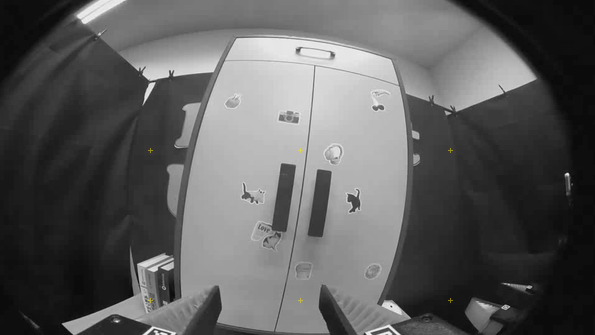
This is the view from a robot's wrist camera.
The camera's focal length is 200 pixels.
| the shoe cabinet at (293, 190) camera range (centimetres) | 41.3 |
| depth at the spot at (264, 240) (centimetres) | 39.1 |
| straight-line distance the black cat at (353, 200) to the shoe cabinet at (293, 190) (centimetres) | 13.4 |
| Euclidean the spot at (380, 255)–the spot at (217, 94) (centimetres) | 59.3 |
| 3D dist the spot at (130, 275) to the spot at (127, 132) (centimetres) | 95.1 |
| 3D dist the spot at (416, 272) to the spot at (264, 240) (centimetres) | 91.5 |
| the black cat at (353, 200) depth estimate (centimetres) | 41.8 |
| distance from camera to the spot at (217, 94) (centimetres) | 44.9 |
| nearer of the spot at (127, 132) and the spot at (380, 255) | spot at (380, 255) |
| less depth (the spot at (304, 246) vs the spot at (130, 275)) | spot at (304, 246) |
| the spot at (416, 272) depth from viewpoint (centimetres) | 77.9 |
